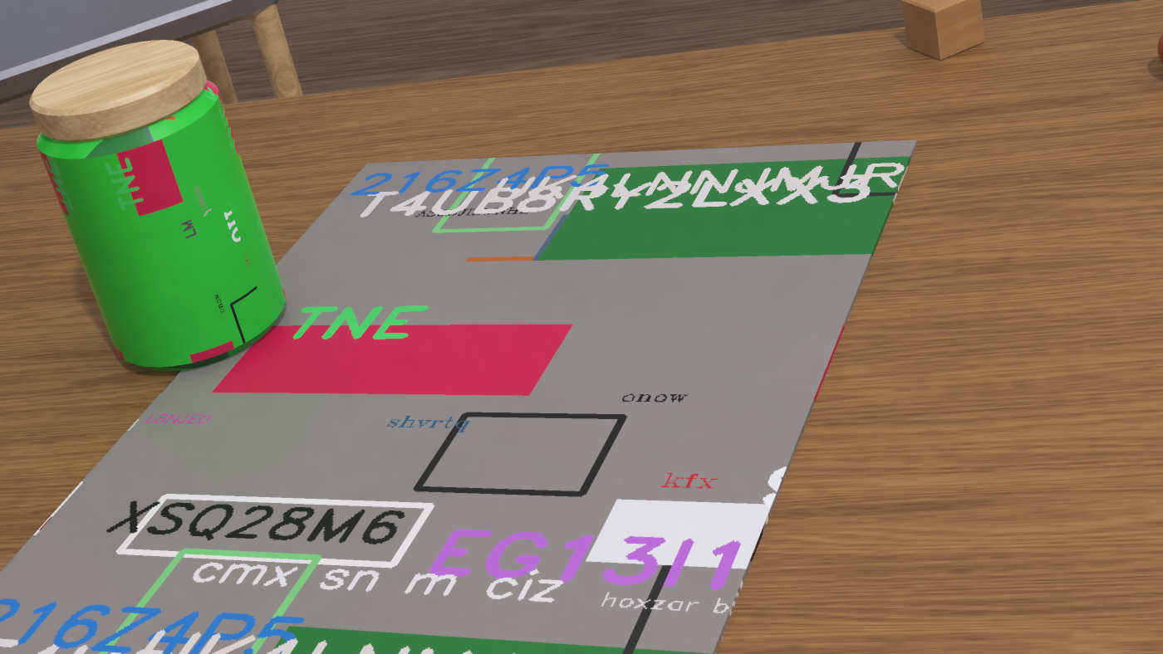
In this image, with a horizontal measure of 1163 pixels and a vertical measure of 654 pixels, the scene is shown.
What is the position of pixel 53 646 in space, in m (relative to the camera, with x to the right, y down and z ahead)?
(-0.187, 0.113, 0.658)

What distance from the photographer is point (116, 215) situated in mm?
773

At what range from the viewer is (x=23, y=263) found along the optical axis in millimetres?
959

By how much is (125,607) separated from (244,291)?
0.18 m

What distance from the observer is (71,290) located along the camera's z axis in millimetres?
918

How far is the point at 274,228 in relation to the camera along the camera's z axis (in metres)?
0.93

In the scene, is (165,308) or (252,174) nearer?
(165,308)

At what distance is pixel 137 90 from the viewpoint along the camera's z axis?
76.0cm

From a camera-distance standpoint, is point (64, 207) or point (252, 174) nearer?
point (64, 207)

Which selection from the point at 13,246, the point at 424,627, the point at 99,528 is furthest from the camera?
the point at 13,246

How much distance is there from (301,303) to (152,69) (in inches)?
5.17

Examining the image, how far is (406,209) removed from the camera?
0.92 meters

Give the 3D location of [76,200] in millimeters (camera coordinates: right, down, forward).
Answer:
(-211, -53, 777)

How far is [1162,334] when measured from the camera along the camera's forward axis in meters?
0.69

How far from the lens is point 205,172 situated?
2.562 ft

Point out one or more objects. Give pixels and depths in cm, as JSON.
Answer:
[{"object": "jar", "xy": [158, 204], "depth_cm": 77.3}]

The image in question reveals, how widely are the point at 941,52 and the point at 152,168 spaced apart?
1.327 feet
